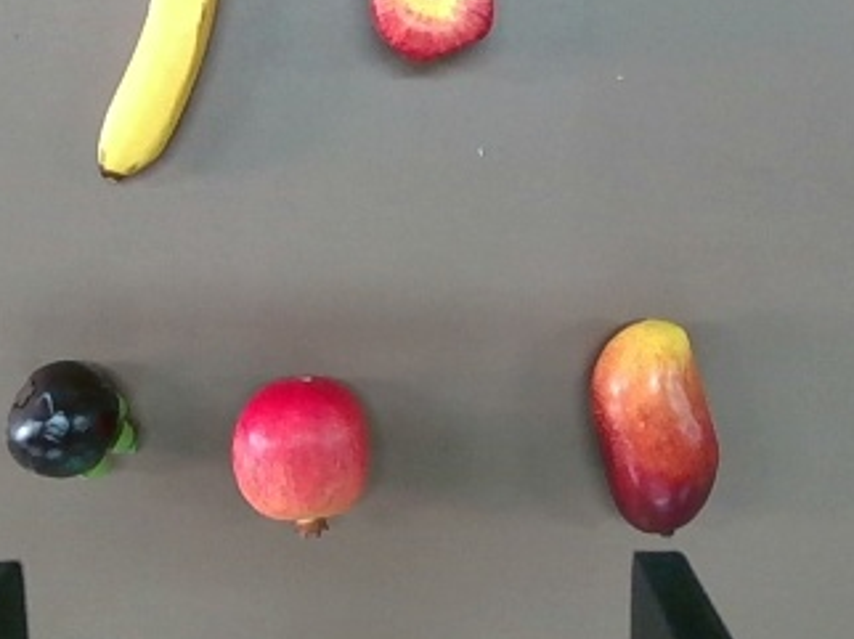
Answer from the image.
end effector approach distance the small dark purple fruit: 375 mm
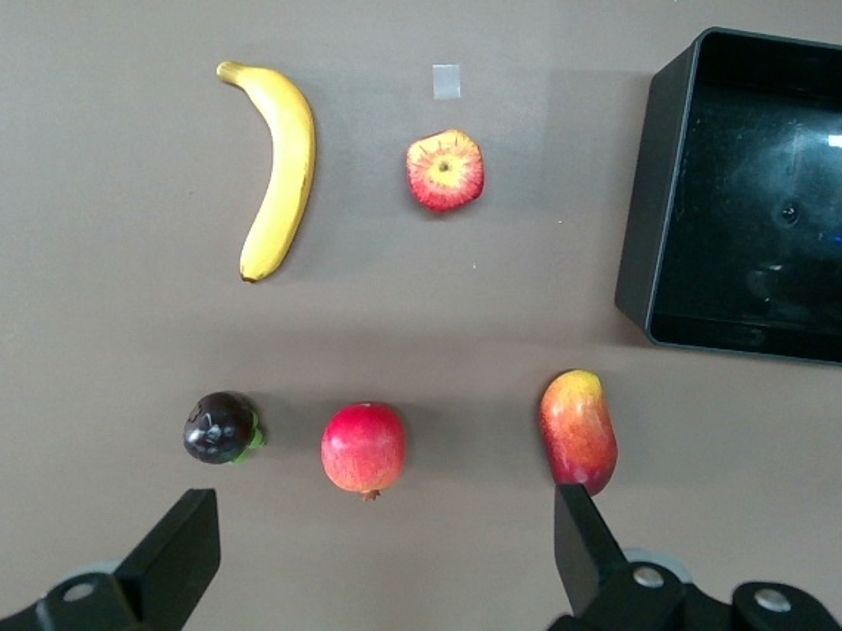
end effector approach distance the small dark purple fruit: 324 mm
